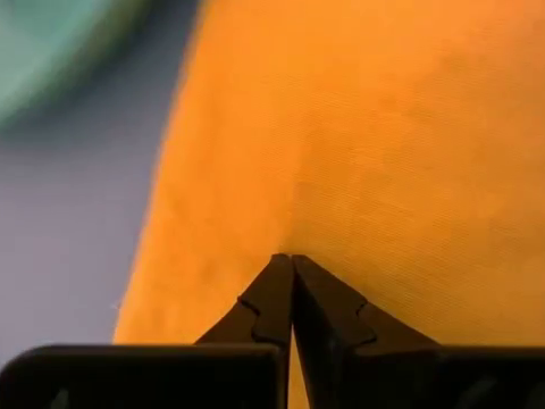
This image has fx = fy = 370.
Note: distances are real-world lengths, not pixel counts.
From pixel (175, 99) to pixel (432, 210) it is 4 inches.
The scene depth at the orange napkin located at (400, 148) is 4 inches.
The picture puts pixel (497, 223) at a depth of 4 inches.
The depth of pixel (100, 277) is 5 inches.
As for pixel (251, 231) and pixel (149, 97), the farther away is pixel (149, 97).
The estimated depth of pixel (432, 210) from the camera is 4 inches.
